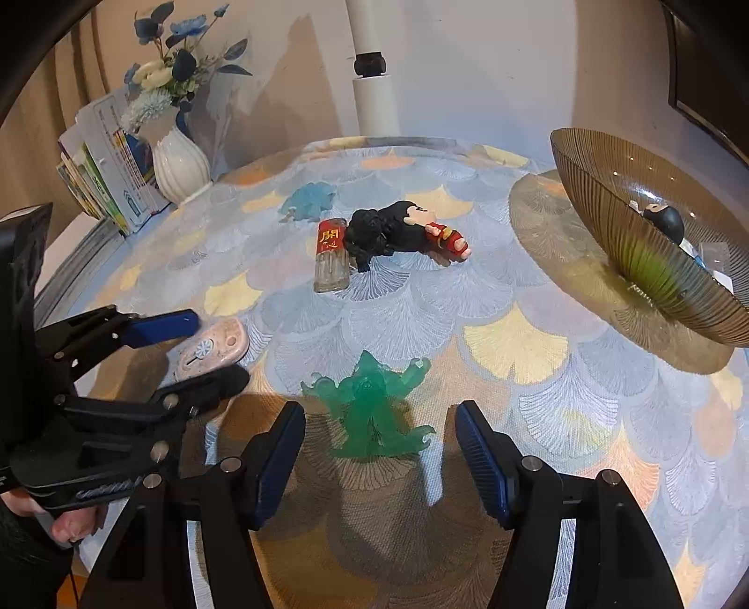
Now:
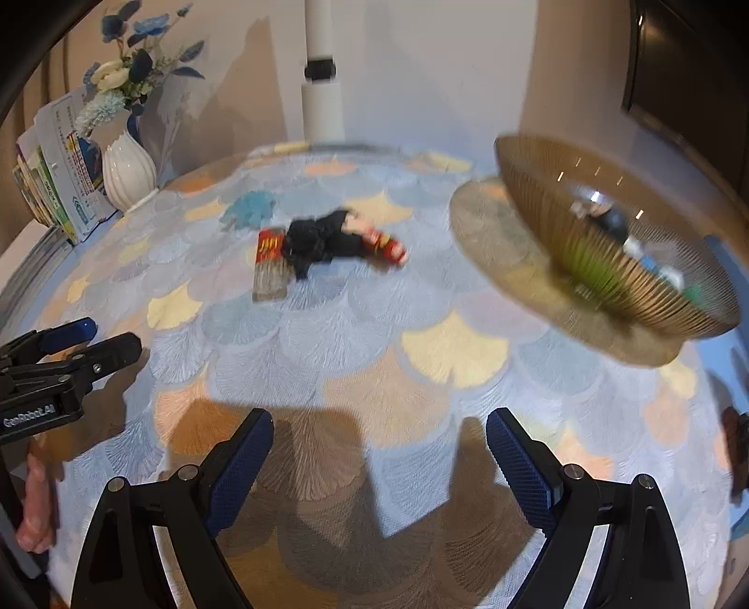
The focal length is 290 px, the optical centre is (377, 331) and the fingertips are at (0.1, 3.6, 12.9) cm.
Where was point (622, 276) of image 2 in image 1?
[679, 277]
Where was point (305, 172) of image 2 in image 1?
[363, 165]
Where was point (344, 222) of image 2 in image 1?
[406, 214]
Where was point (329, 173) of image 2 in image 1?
[387, 166]
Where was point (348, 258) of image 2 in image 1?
[411, 250]
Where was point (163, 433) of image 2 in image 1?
[216, 417]
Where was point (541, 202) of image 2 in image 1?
[599, 198]
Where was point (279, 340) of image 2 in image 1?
[341, 330]
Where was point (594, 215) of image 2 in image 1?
[652, 211]
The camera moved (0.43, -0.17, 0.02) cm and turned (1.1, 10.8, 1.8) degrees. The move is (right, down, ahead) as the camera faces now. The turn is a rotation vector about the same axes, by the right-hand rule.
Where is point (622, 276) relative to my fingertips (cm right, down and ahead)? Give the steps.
Same point in image 1: (679, 277)
Lens distortion: too large to triangulate
Depth by eye ≈ 11.0 cm
Right of the camera ≈ 13.0 cm
Down from the camera ≈ -2.9 cm
From the fingertips = (right, down, depth) - fingertips = (13.0, -2.9, 11.0) - (0.1, 3.6, 12.9) = (12.9, -6.5, -1.9) cm
Between the fingers? no
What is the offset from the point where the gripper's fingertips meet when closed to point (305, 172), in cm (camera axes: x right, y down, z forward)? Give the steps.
Same point in image 1: (363, 165)
Lens distortion: too large to triangulate
Depth by eye ≈ 26.1 cm
Right of the camera ≈ -7.4 cm
Down from the camera ≈ -16.4 cm
From the fingertips = (right, down, depth) - fingertips = (-7.4, -16.4, 26.1) - (0.1, 3.6, 12.9) = (-7.5, -20.0, 13.2) cm
Between the fingers? no
